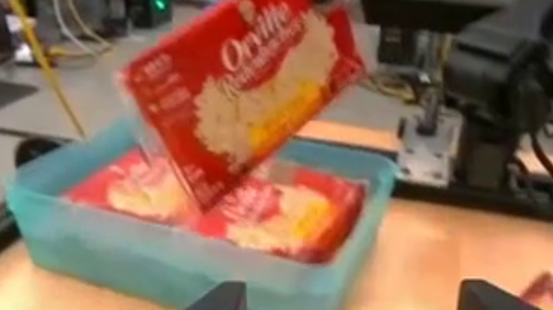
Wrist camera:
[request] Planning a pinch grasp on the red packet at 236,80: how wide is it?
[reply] 8.9 cm
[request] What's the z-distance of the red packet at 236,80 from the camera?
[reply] 34.2 cm
